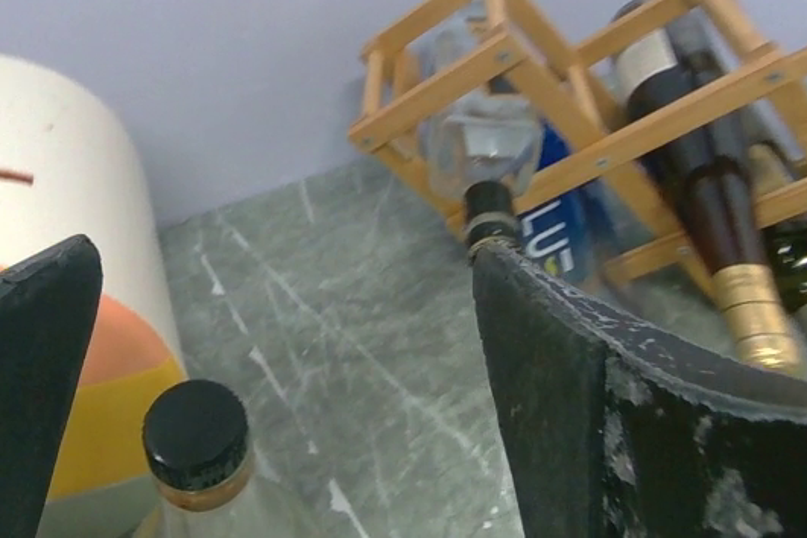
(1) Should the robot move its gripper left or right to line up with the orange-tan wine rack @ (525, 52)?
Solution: Right
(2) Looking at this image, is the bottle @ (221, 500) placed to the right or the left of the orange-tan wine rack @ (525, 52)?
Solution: Left
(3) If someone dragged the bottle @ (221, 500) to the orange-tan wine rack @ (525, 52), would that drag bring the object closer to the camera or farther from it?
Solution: Farther
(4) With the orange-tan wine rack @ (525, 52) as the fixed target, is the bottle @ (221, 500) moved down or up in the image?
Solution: Up
